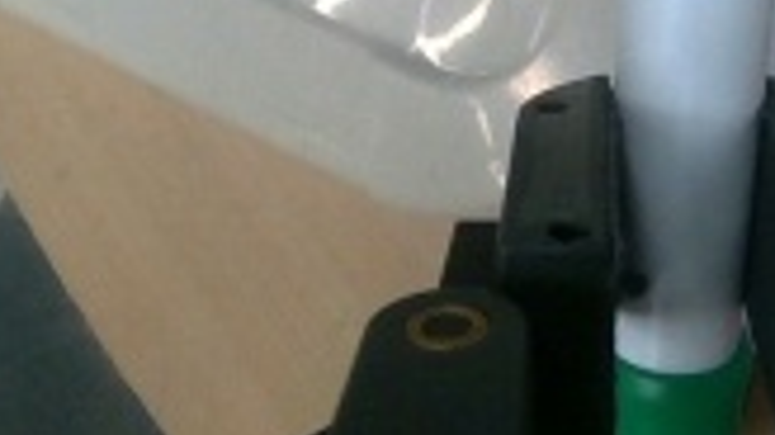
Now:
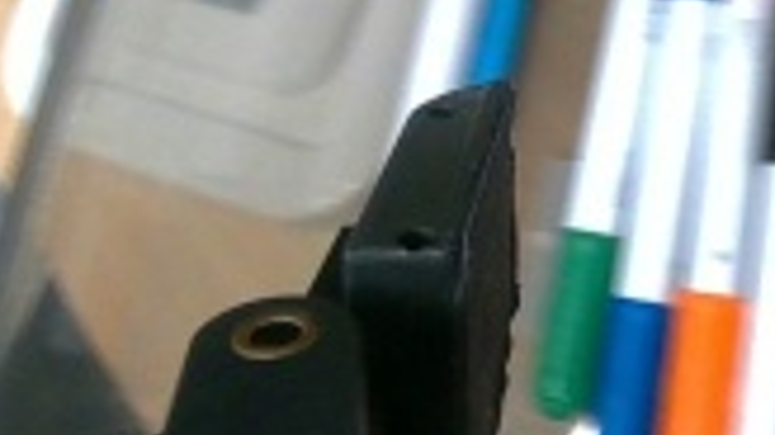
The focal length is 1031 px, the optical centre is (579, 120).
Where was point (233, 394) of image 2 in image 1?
on the gripper
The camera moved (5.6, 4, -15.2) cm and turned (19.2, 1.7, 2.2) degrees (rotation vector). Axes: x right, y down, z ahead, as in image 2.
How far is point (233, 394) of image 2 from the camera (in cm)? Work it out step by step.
In image 1: it moves with the camera, so can't triangulate
Depth ≈ 6.3 cm
